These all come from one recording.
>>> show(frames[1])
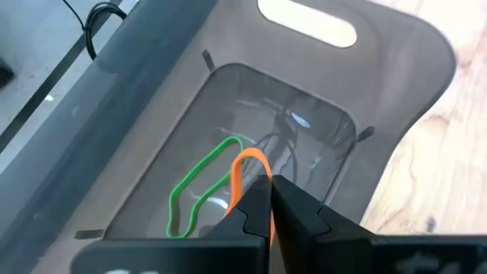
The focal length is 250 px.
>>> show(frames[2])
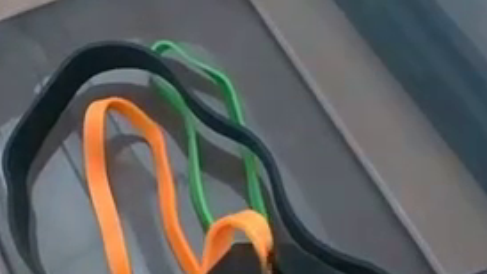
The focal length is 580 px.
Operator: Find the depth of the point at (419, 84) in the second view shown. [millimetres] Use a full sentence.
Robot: In camera coordinates, the point at (419, 84) in the second view shown has a depth of 207 millimetres.
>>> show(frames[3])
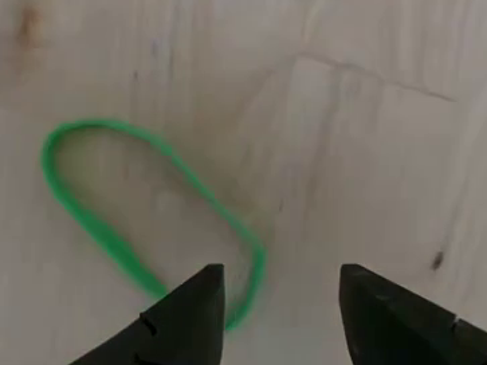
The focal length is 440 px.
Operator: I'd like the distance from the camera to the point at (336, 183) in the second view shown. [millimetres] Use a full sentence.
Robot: The point at (336, 183) in the second view shown has a depth from the camera of 194 millimetres.
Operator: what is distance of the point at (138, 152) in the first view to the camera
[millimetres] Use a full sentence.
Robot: Measured from the camera, the point at (138, 152) in the first view is 181 millimetres away.
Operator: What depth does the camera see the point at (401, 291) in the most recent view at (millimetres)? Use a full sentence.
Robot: The point at (401, 291) in the most recent view has a depth from the camera of 86 millimetres.
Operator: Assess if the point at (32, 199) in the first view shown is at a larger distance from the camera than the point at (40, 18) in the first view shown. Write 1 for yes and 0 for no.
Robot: 0
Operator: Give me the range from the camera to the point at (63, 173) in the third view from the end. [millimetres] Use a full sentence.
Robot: Along the camera's viewing axis, the point at (63, 173) in the third view from the end is 158 millimetres out.
